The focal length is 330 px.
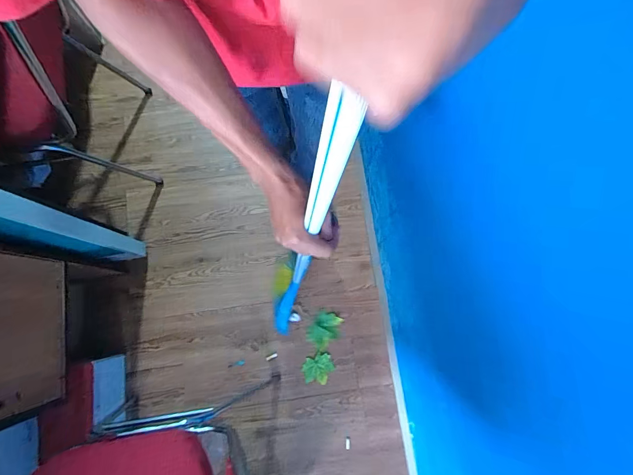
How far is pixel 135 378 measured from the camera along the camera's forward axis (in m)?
1.16

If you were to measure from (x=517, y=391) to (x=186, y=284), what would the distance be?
107.4 centimetres

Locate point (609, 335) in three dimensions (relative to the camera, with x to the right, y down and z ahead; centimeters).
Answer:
(37.9, 12.6, 43.1)

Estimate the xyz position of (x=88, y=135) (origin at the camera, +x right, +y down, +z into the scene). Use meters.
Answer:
(-0.920, -0.412, 1.344)

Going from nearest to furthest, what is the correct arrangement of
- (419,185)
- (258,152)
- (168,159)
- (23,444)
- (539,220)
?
1. (258,152)
2. (539,220)
3. (419,185)
4. (23,444)
5. (168,159)

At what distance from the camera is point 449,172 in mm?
700

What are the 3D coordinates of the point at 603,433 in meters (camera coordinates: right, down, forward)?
(0.379, 0.259, 0.440)

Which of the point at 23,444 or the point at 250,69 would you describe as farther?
the point at 23,444

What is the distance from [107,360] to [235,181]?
2.488 feet

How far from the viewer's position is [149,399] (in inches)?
45.03

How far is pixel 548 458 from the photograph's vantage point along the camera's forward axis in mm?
508

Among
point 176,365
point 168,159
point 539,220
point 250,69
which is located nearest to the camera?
point 250,69

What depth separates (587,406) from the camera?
46.2 centimetres

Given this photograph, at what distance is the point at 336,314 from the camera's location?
4.000 ft

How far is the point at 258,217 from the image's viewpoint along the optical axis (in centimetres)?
128.7

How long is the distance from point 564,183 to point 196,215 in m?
1.16

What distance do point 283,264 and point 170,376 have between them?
554mm

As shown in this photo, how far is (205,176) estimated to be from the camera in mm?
1317

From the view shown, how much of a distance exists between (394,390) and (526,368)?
68.3 cm

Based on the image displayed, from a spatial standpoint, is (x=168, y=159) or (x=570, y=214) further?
(x=168, y=159)

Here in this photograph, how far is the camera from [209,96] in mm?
346

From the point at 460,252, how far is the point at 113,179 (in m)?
1.29

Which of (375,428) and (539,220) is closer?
(539,220)
